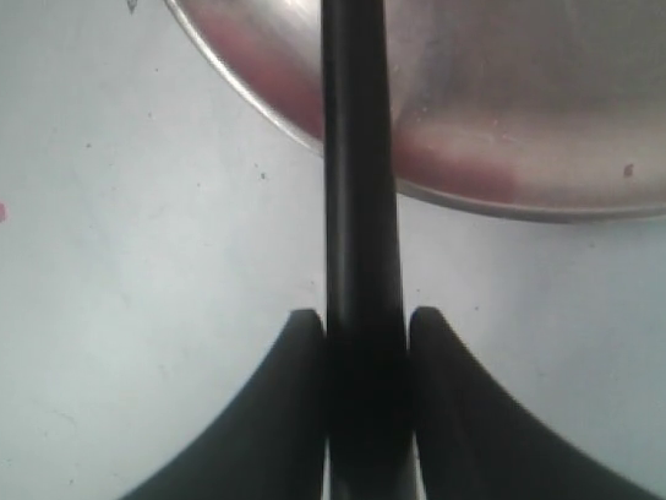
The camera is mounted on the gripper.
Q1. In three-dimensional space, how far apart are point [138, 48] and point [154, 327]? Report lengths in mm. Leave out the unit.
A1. 97

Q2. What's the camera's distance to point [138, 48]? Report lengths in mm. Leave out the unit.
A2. 209

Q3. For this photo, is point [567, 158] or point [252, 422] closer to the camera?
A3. point [252, 422]

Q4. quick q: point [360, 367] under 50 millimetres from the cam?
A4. No.

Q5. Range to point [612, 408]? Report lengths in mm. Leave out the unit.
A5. 160

